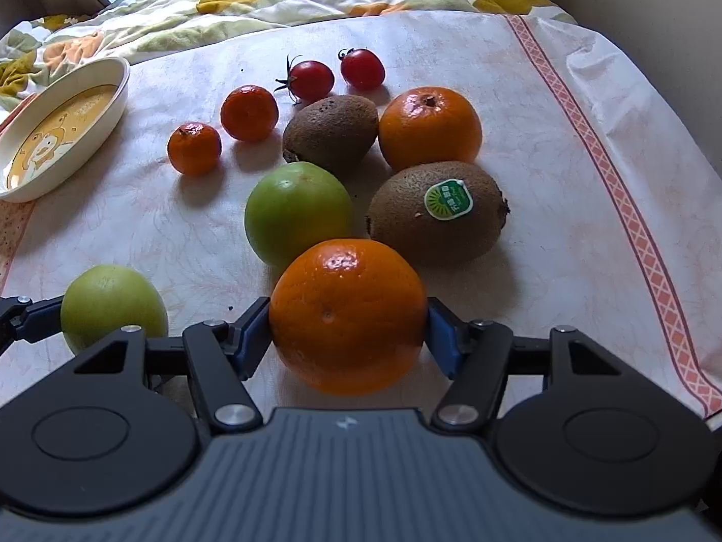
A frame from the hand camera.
In an unmirrored copy of the camera image, which side of the red tomato near 360,68 would the green apple near 109,297 appear on: right or left?

left

If this photo were flipped top-to-bottom, would the red tomato near 360,68 be to the left or right of the green apple near 109,297?

right

